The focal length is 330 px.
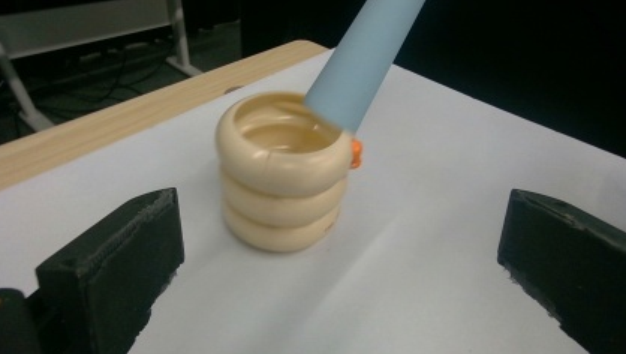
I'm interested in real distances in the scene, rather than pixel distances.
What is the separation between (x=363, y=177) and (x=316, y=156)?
0.491 feet

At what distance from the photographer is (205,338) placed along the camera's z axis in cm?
21.6

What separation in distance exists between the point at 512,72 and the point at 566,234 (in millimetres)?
656

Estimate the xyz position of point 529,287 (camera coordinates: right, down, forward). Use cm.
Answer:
(5.3, 2.7, 7.9)

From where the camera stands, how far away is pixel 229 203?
0.25 m

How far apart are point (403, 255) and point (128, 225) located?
258mm

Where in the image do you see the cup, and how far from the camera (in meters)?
(283, 179), 0.210 meters

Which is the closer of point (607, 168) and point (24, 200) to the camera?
point (24, 200)

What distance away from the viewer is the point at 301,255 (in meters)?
0.27

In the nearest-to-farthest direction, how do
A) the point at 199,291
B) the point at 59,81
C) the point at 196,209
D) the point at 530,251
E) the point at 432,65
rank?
the point at 530,251
the point at 199,291
the point at 196,209
the point at 432,65
the point at 59,81

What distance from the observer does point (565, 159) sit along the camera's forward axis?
0.43 metres

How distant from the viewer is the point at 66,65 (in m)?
1.68

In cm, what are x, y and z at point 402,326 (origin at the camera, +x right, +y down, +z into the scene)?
(6.6, 11.1, 24.1)

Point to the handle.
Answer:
(364,60)

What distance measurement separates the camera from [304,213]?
0.24 meters

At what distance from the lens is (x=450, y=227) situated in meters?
0.32

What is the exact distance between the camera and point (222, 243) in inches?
10.61

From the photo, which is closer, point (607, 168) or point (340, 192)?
point (340, 192)

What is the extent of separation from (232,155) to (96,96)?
171.6 centimetres
